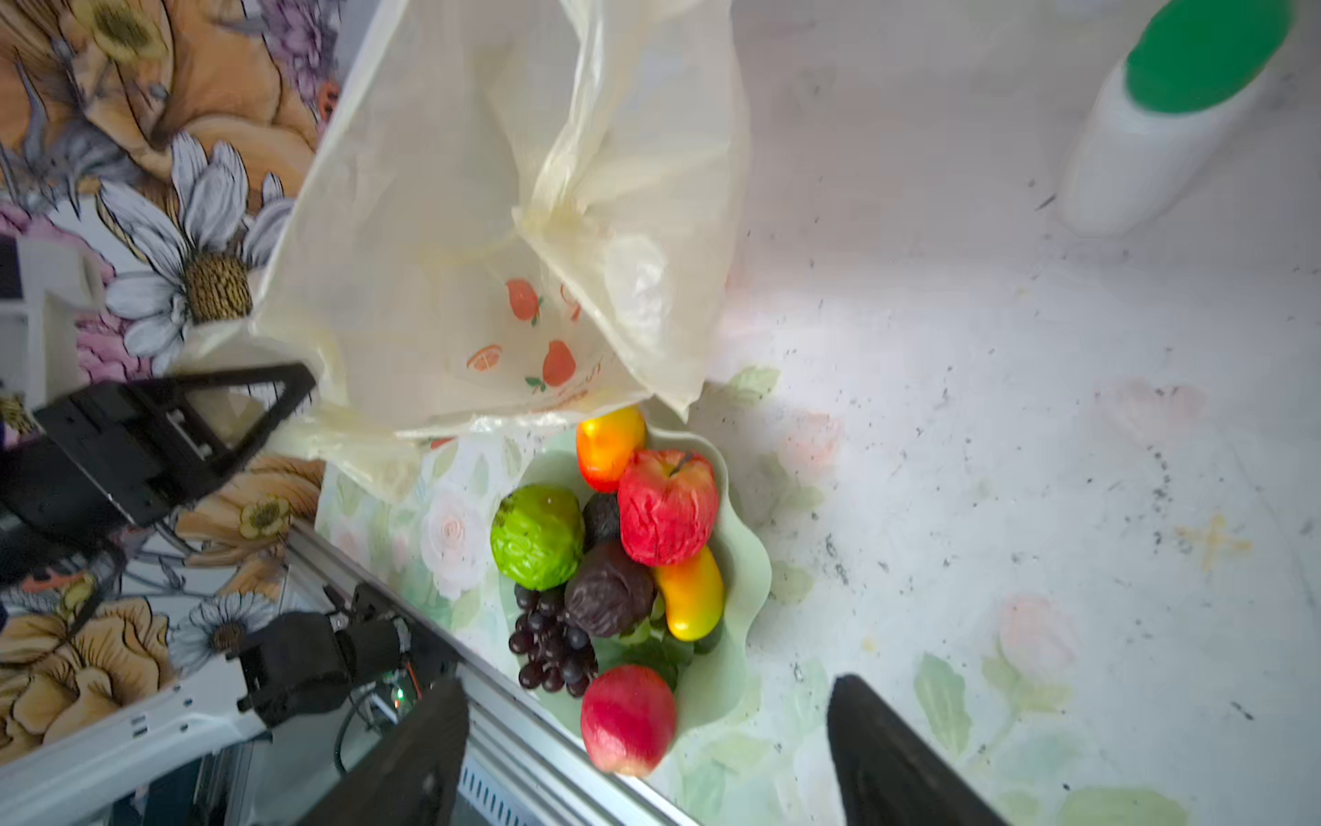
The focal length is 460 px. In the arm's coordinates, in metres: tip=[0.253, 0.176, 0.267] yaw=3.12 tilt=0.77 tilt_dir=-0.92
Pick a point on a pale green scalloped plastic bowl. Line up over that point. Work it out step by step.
Pale green scalloped plastic bowl: at (750, 571)
Spot straight below the gripper: (839, 553)
Error right in the picture ≈ -0.048 m
Error up in the picture ≈ -0.008 m
Picture right, in the arm's axes = (cos(yaw), sin(yaw)) = (cos(3.12), sin(3.12)) = (-1.000, 0.022)
Picture up, in the arm's axes = (-sin(yaw), cos(yaw)) = (-0.022, -1.000)
Move = error right × picture right + error up × picture up = -0.048 × (-1.000, 0.022) + (-0.008) × (-0.022, -1.000) = (0.048, 0.007) m
Target = tip + move = (0.253, 0.176) + (0.048, 0.007) = (0.301, 0.183) m
Distance to move = √(0.048² + 0.007²) = 0.049 m
Lined up before the move (within 0.02 m)? 0.049 ≥ 0.02, so no
